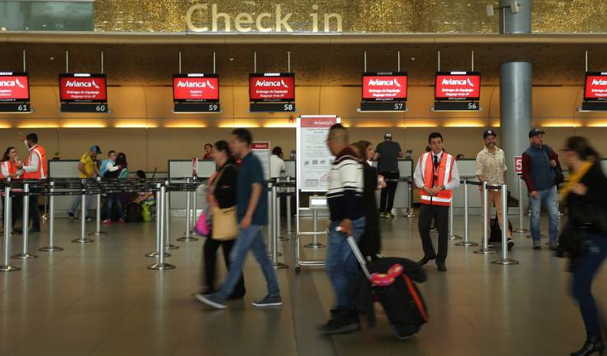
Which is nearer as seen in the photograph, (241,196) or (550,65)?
(241,196)

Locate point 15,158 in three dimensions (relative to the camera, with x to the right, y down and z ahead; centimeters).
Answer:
(-551, -37, 1422)

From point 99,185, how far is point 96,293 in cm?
559

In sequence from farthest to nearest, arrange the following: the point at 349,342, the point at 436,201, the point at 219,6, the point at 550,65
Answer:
1. the point at 550,65
2. the point at 219,6
3. the point at 436,201
4. the point at 349,342

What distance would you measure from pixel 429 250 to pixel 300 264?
156 cm

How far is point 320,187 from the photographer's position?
9.36 metres

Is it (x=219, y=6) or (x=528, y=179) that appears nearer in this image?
(x=528, y=179)

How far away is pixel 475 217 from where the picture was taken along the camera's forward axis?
17.7m

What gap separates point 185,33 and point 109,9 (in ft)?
5.74

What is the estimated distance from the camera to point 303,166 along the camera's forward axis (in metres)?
9.38

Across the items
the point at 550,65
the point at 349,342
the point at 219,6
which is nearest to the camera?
the point at 349,342

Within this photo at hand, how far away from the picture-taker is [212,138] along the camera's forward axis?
2149cm

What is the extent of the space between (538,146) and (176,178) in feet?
22.1

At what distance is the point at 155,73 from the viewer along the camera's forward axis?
19290mm

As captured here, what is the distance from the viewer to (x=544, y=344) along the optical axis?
530cm

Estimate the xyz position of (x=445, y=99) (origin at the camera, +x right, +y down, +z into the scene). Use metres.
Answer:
(3.14, -1.72, 16.43)

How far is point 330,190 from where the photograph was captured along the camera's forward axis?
236 inches

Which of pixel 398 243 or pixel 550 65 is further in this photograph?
pixel 550 65

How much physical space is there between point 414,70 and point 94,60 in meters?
7.88

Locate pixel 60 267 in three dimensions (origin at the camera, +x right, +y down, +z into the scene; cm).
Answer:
(-306, 113, 937)

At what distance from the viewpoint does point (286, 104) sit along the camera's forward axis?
1657cm

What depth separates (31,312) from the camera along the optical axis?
653cm

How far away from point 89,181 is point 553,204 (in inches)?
323
